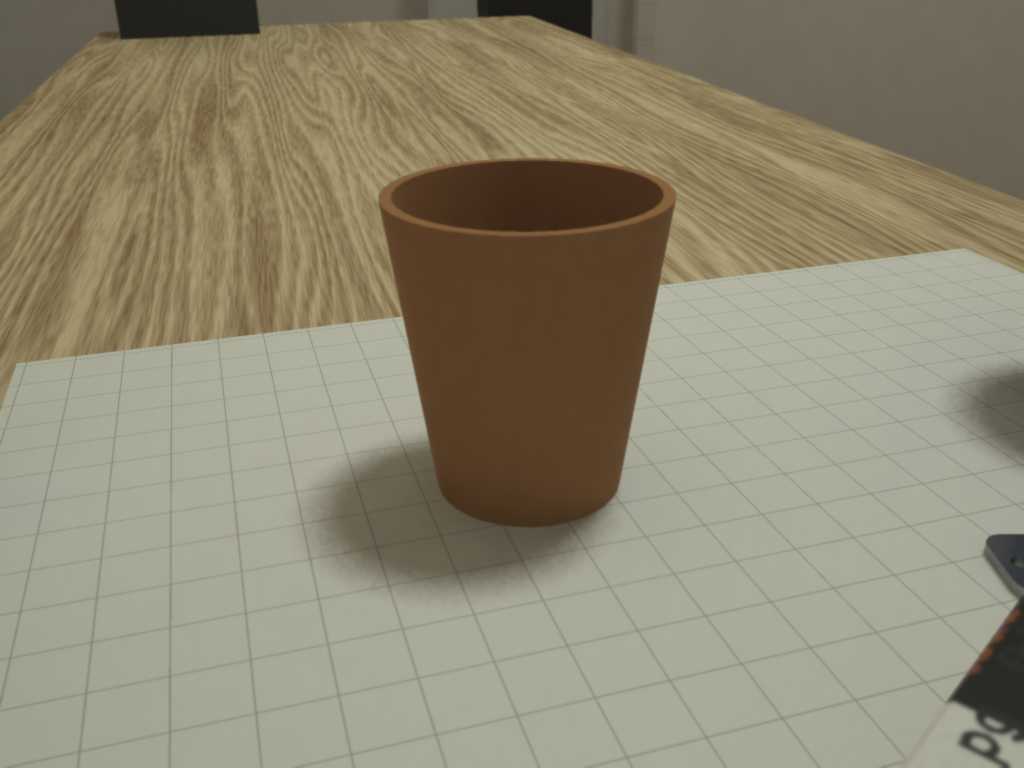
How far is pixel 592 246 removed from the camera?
21.7 centimetres

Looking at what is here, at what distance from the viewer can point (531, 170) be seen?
276 mm

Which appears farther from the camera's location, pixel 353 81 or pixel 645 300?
pixel 353 81

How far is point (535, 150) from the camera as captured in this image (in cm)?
65.3

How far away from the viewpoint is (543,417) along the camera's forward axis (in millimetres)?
239

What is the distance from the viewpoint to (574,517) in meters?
0.259

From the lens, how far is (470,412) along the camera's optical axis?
24.2 cm

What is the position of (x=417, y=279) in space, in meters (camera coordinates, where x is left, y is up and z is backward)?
(0.022, 0.024, -0.231)

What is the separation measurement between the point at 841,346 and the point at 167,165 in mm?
446

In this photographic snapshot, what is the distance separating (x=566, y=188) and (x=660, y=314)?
0.408 ft

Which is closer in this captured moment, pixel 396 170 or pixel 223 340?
pixel 223 340

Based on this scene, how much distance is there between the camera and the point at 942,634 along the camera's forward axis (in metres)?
0.218

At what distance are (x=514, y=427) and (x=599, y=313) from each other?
0.035 m

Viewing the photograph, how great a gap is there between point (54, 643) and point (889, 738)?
175 mm

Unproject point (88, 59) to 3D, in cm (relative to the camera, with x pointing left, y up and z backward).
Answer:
(45.6, 34.9, -107.8)

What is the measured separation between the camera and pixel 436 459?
0.265m

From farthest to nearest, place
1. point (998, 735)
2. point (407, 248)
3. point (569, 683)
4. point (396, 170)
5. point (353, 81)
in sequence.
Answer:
point (353, 81)
point (396, 170)
point (407, 248)
point (569, 683)
point (998, 735)
